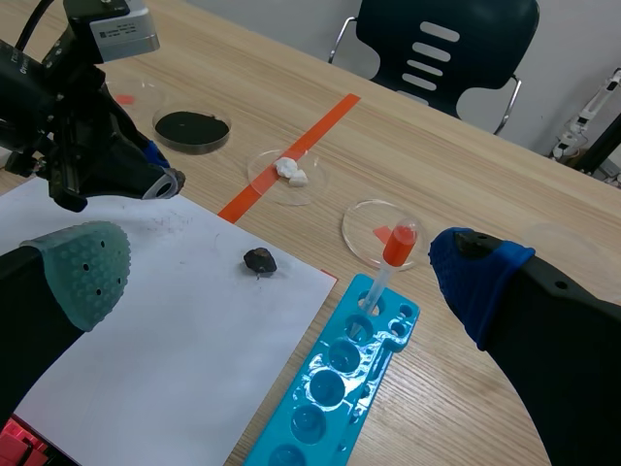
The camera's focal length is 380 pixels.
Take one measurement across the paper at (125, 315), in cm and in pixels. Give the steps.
Real size ≈ 21.9 cm
Endpoints: (56, 445), (188, 200)
Apparent size = √((188 - 56)² + (445 - 200)²) = 278 px
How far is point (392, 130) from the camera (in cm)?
53.0
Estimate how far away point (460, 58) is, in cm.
105.1
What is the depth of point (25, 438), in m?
0.230
